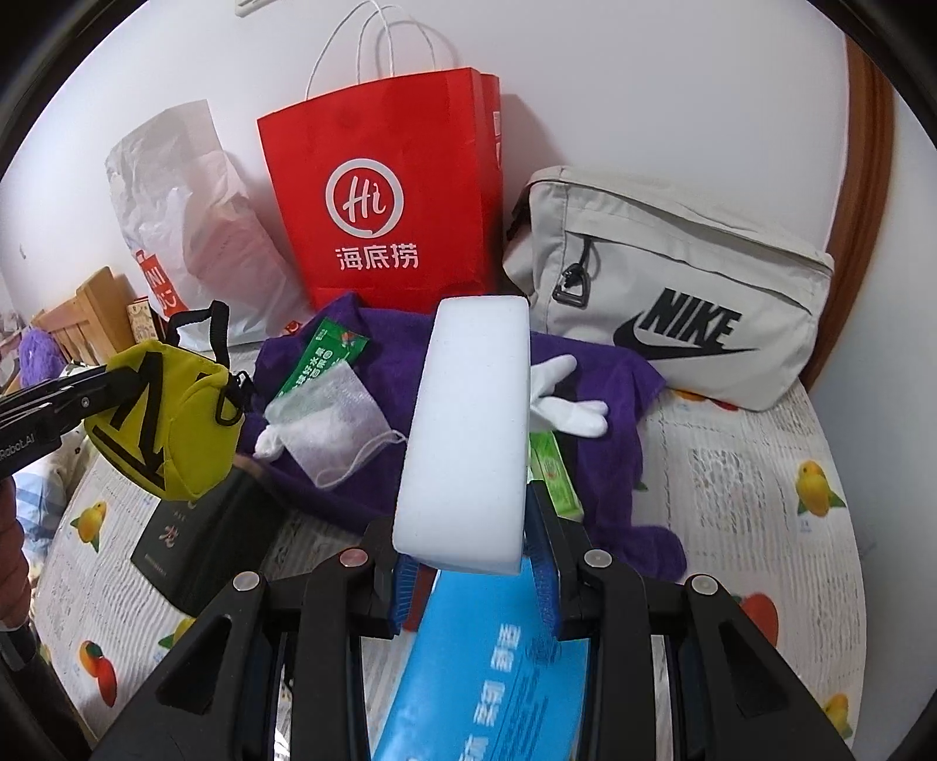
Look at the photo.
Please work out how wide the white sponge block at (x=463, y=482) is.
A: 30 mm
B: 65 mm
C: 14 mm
A
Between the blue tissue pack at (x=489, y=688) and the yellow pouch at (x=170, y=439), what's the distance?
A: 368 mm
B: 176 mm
B
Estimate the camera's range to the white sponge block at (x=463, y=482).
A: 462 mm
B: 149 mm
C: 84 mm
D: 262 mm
C
